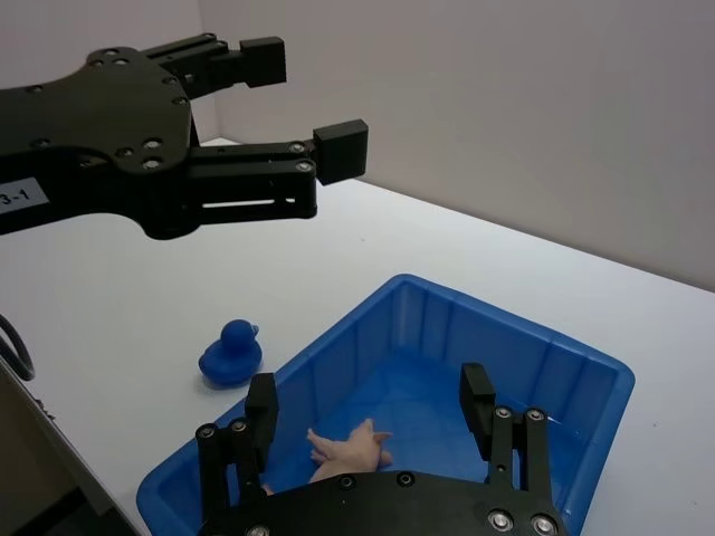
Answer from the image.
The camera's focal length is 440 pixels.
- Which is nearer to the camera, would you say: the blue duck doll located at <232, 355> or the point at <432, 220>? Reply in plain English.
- Comparing the blue duck doll located at <232, 355> and the point at <432, 220>, the smaller distance from the camera belongs to the blue duck doll located at <232, 355>.
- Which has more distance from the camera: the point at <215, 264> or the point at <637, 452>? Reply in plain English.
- Measured from the camera, the farther of the point at <637, 452> and the point at <215, 264> is the point at <215, 264>.
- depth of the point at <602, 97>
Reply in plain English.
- The z-distance from the camera to the point at <602, 97> is 43.7cm.
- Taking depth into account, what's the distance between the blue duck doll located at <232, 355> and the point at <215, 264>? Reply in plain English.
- The blue duck doll located at <232, 355> and the point at <215, 264> sit about 17.7cm from each other.
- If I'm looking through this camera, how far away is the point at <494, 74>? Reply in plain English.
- The distance from the camera to the point at <494, 74> is 49.1cm.
